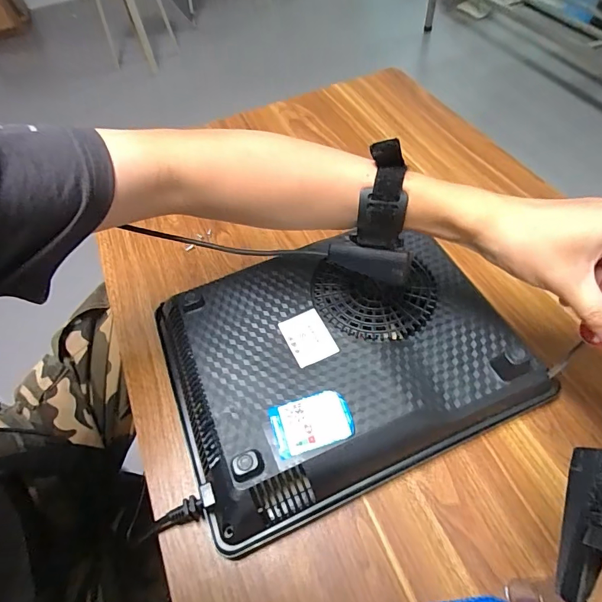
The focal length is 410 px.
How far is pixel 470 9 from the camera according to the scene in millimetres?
2290

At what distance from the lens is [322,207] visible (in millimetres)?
329

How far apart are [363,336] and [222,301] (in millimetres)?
152

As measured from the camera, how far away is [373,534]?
0.35 meters

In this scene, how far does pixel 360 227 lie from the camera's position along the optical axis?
1.090ft

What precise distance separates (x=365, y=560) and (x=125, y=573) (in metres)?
0.30

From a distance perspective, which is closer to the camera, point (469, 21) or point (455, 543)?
point (455, 543)

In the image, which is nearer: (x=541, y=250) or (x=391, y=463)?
(x=541, y=250)

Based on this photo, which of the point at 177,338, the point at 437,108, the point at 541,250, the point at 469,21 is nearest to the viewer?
the point at 541,250

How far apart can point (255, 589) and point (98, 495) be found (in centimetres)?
27.9

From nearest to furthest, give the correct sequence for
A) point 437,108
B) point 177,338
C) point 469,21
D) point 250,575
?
point 250,575, point 177,338, point 437,108, point 469,21

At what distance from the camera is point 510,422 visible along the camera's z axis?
0.39 m

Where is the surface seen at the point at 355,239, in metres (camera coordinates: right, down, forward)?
(0.046, -0.052, 0.350)

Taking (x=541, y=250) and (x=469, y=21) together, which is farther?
(x=469, y=21)

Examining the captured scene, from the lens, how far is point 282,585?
1.093ft

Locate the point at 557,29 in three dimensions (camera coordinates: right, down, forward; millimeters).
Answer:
(1283, -1360, 2073)

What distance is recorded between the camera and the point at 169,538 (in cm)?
35.7

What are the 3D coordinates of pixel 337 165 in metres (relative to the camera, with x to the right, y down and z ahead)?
(0.028, -0.103, 0.315)

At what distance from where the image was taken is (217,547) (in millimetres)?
337

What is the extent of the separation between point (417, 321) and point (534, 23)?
2516 mm

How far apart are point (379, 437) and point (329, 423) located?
0.146ft

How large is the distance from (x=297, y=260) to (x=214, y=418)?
0.626 feet

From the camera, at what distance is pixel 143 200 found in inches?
12.43
